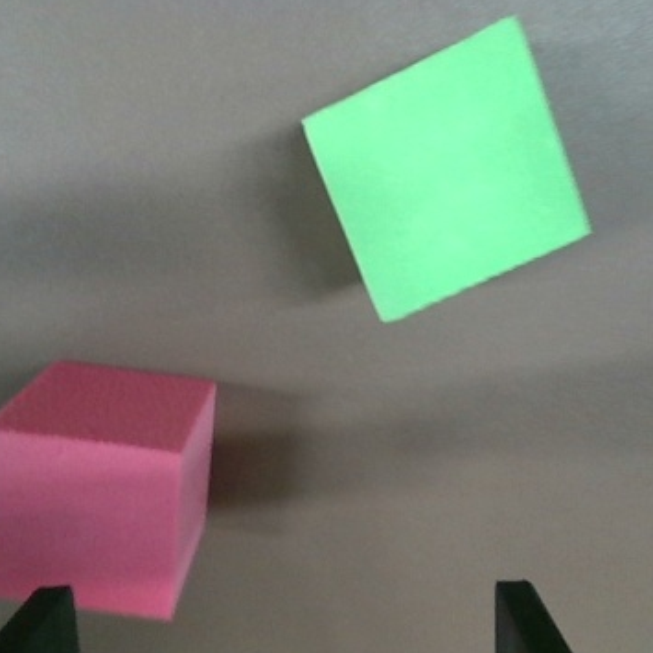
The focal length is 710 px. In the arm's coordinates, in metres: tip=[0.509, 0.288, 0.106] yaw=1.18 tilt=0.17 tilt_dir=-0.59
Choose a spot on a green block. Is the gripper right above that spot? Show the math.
Green block: at (447, 175)
Going straight down, the gripper lands at: (313, 416)
Offset right in the picture ≈ 0.039 m
Offset up in the picture ≈ 0.091 m
Picture right, in the arm's axes = (cos(yaw), sin(yaw)) = (cos(1.18), sin(1.18)) = (0.381, 0.925)
Picture up, in the arm's axes = (-sin(yaw), cos(yaw)) = (-0.925, 0.381)
Move = offset right × picture right + offset up × picture up = 0.039 × (0.381, 0.925) + 0.091 × (-0.925, 0.381) = (-0.069, 0.071) m
Goal = tip + move = (0.509, 0.288) + (-0.069, 0.071) = (0.440, 0.359) m
Distance to move = √((-0.069)² + 0.071²) = 0.099 m
Lined up (within 0.02 m)? 0.099 ≥ 0.02, so no
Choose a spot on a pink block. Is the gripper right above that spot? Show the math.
Pink block: at (96, 458)
Going straight down, the gripper lands at: (313, 416)
Offset right in the picture ≈ -0.058 m
Offset up in the picture ≈ 0.014 m (measured in the arm's xy plane; from this camera angle, the point appears below the landing spot)
Picture right, in the arm's axes = (cos(yaw), sin(yaw)) = (cos(1.18), sin(1.18)) = (0.381, 0.925)
Picture up, in the arm's axes = (-sin(yaw), cos(yaw)) = (-0.925, 0.381)
Move = offset right × picture right + offset up × picture up = -0.058 × (0.381, 0.925) + 0.014 × (-0.925, 0.381) = (-0.035, -0.048) m
Goal = tip + move = (0.509, 0.288) + (-0.035, -0.048) = (0.474, 0.240) m
Distance to move = √((-0.035)² + (-0.048)²) = 0.059 m
Lined up (within 0.02 m)? 0.059 ≥ 0.02, so no
